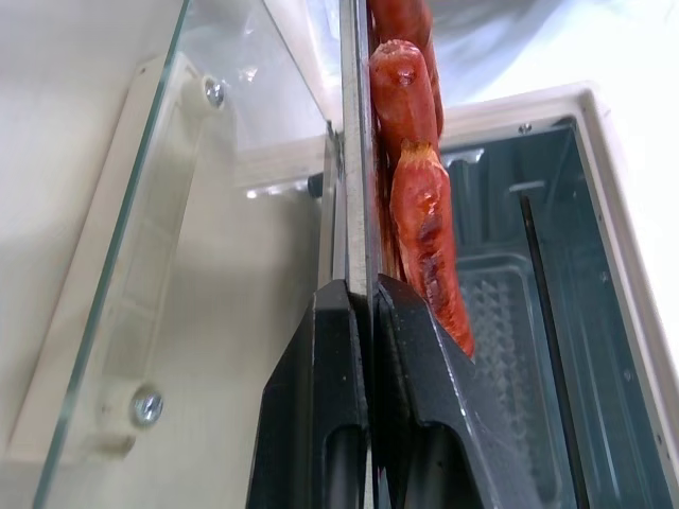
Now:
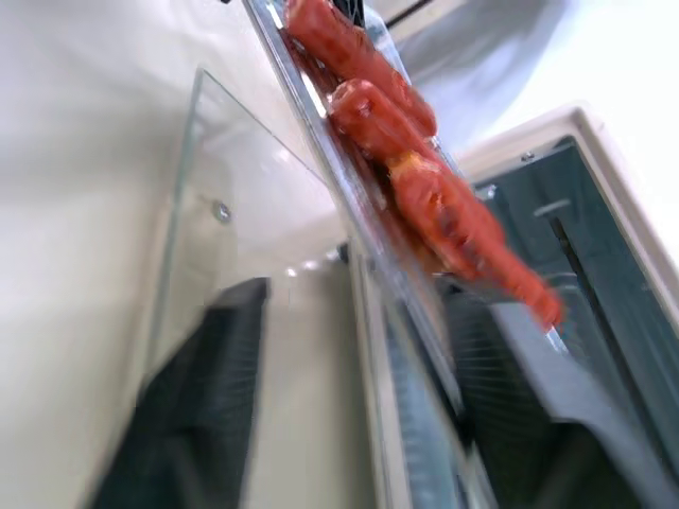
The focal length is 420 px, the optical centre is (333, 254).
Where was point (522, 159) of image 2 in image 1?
[519, 129]
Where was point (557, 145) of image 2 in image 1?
[556, 123]
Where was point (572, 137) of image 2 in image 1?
[573, 118]
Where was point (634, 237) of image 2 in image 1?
[609, 228]
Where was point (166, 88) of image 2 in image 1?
out of view
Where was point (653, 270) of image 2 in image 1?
[618, 263]
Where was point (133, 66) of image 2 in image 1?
out of view
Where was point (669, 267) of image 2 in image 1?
[635, 262]
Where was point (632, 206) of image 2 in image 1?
[616, 198]
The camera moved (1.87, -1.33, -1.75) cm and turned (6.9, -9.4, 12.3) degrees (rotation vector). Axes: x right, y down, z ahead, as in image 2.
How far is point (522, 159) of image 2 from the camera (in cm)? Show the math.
Same point in image 1: (519, 129)
Lens distortion: small
Without the rotation = (519, 129) rotated by (-6.9, 9.4, -12.3) degrees = (571, 128)
Disparity in x = 571 − 522 = 49 px
Pixels from centre = 571 − 333 = 238 px
Depth = (focal length × move right − pixels from centre × move ahead) / disparity = (420 × 1.87 − 238 × (-1.75)) / 49 = (785.4 − (-416.5)) / 49 = 1201.9 / 49 = 24.5 cm
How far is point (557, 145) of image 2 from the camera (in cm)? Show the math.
Same point in image 1: (556, 123)
Lens distortion: small
Without the rotation = (556, 123) rotated by (-6.9, 9.4, -12.3) degrees = (611, 112)
Disparity in x = 611 − 557 = 54 px
Pixels from centre = 611 − 333 = 278 px
Depth = (focal length × move right − pixels from centre × move ahead) / disparity = (420 × 1.87 − 278 × (-1.75)) / 54 = (785.4 − (-486.5)) / 54 = 1271.9 / 54 = 23.6 cm
